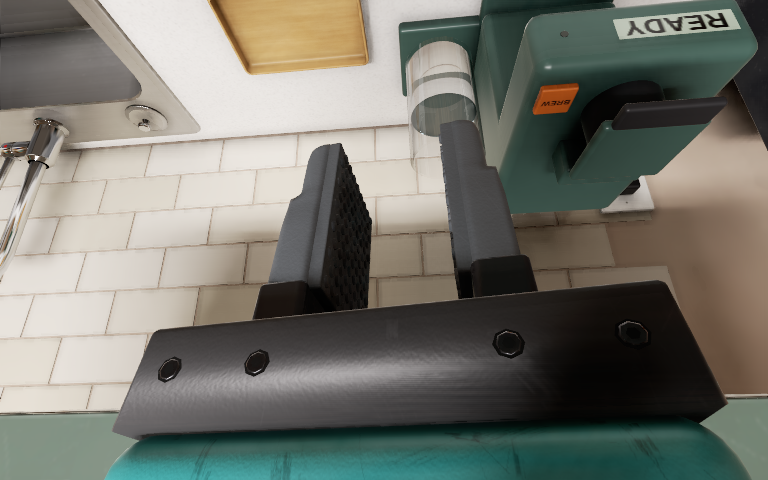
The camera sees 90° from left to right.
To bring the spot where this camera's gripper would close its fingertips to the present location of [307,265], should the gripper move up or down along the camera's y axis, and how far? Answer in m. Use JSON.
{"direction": "down", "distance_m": 0.026}

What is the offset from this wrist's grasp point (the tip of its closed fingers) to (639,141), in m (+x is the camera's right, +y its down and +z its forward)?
(0.199, -0.059, 0.182)

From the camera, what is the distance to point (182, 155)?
0.763 meters

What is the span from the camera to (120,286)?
0.668 metres

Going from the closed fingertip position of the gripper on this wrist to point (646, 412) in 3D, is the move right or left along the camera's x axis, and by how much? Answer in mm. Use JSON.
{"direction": "right", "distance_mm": 30}

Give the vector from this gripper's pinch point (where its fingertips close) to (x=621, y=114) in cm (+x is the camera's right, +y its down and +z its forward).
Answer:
(16.7, -7.1, 15.2)

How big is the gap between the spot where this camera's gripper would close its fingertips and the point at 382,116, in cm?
62.8

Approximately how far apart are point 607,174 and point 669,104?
0.298 ft

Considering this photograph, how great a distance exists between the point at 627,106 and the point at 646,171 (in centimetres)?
10.7

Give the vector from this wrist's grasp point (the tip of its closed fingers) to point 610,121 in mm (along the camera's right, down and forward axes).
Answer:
(168, -71, 169)

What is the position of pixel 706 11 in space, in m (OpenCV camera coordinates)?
(0.256, -0.182, 0.309)

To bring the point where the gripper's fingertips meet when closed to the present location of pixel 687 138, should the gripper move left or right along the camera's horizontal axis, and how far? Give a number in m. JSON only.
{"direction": "right", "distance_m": 0.236}

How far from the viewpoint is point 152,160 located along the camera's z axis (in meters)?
0.765

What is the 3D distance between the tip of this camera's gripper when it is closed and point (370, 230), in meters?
0.023

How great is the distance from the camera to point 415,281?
62.4cm

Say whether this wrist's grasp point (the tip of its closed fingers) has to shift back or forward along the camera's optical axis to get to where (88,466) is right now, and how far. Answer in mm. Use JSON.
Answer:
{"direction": "forward", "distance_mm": 125}

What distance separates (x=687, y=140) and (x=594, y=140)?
0.073 m

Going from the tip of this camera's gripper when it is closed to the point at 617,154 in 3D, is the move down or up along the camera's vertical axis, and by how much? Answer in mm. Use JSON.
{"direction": "up", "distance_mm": 52}

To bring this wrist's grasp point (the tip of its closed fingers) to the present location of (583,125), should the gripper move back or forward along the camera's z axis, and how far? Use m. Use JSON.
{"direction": "forward", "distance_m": 0.222}

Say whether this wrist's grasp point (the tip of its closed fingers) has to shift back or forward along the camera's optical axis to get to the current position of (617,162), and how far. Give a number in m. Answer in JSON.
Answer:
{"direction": "forward", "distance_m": 0.210}
